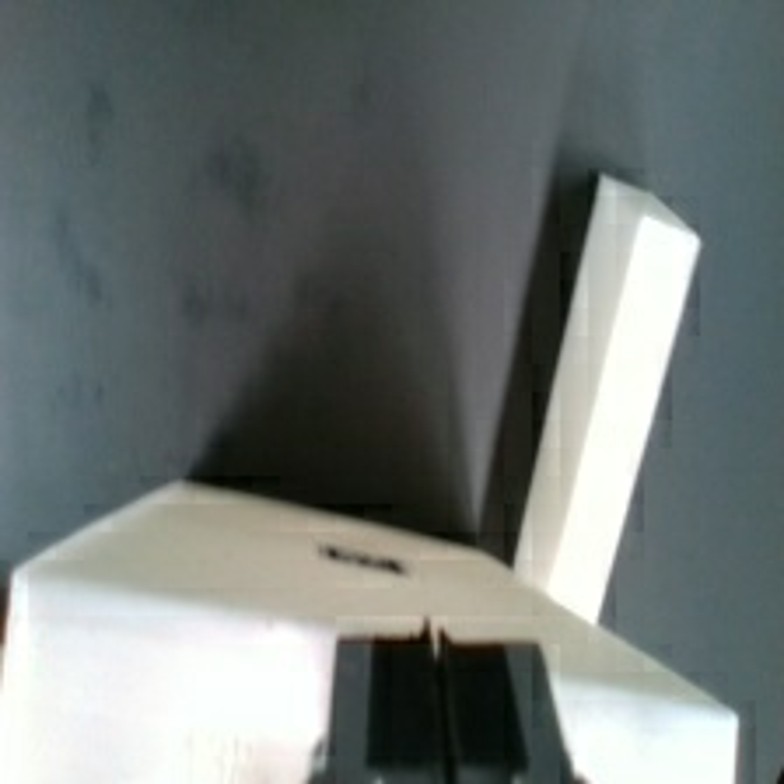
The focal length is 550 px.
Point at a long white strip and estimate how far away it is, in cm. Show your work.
Pixel: (638, 264)
Edge pixels: (555, 389), (654, 412)
Apparent size = √((654 − 555)² + (412 − 389)²) = 102 px
Actual size ≈ 3.5 cm
Distance from the camera = focal length × actual size / apparent size = 550 × 3.5 / 102 = 18.9 cm
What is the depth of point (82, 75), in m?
0.170
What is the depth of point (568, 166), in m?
0.194
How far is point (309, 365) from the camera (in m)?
0.203
